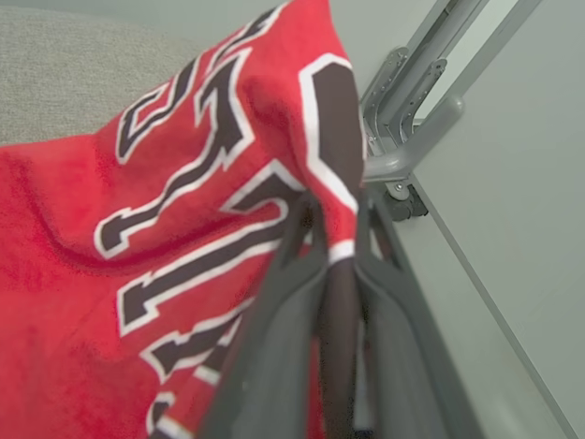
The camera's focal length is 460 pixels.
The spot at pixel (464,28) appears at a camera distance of 70.9 centimeters.
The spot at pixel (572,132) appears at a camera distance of 52.3 centimeters.
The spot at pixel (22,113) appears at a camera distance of 24.5 centimeters.
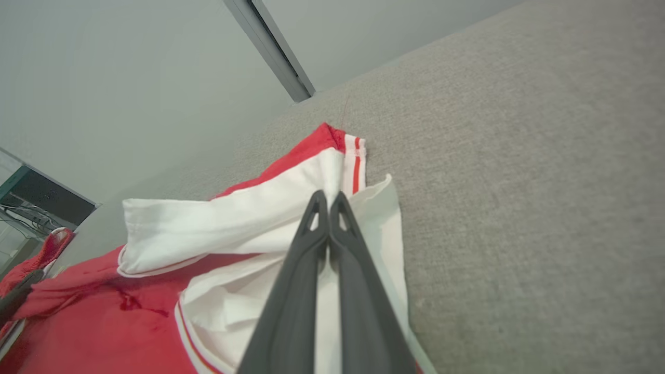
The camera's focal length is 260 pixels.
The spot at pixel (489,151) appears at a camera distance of 14.0 centimeters.
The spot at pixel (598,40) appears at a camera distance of 15.6 centimeters.
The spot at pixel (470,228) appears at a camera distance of 11.9 centimeters.
